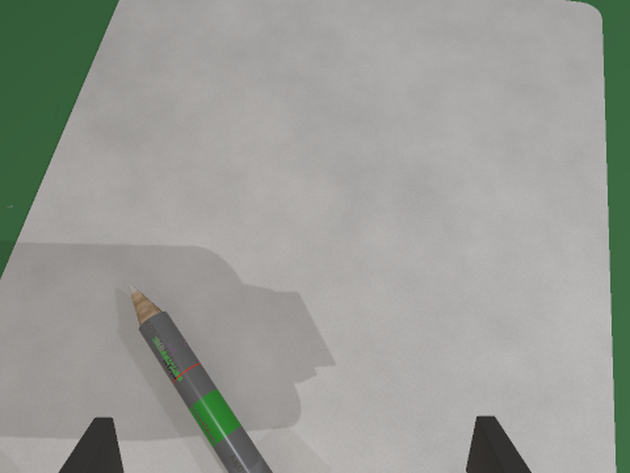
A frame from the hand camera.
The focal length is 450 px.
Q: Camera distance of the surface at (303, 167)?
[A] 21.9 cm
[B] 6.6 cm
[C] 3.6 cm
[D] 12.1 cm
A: A
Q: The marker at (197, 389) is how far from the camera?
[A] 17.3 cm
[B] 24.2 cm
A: A
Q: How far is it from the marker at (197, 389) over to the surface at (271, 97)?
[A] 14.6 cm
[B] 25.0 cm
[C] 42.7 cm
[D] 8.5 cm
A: A
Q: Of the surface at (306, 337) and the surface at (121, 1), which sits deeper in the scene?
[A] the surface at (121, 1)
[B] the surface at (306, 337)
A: A
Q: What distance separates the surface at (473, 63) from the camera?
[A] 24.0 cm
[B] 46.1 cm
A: A
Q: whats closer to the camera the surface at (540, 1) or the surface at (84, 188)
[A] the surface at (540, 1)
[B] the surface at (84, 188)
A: B
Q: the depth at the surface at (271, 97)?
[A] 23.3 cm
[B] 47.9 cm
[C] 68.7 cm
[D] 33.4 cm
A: A
